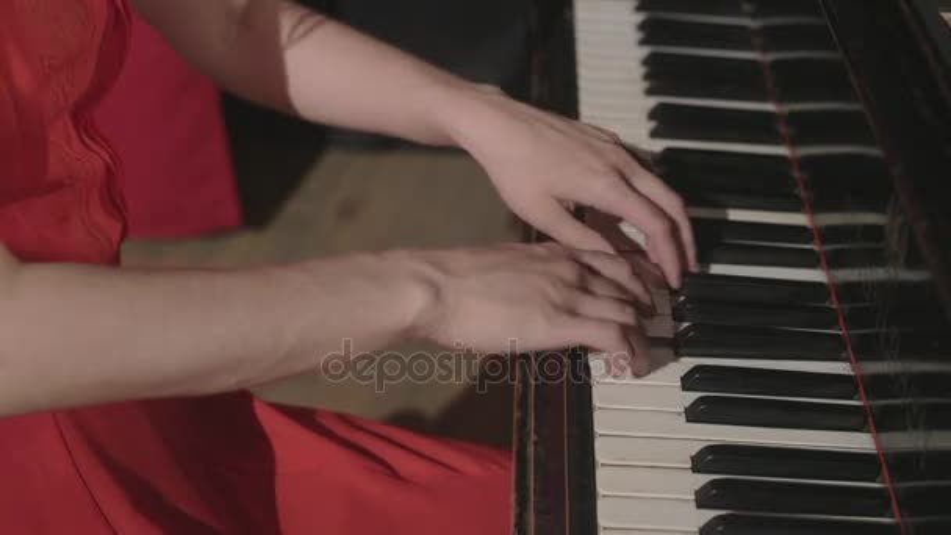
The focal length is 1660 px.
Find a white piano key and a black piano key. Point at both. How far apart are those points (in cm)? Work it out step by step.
White piano key: at (678, 482), depth ≈ 68.6 cm
Black piano key: at (776, 180), depth ≈ 80.5 cm
Gap in the image plane ≈ 14.5 cm
Depth gap = 80.5 - 68.6 = 11.9 cm
Straight-line distance = √(gap in the image plane² + depth gap²) = √(14.5² + 11.9²) = 18.8 cm
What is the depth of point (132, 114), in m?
1.159
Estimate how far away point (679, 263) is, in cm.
74.3
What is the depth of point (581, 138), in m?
0.759
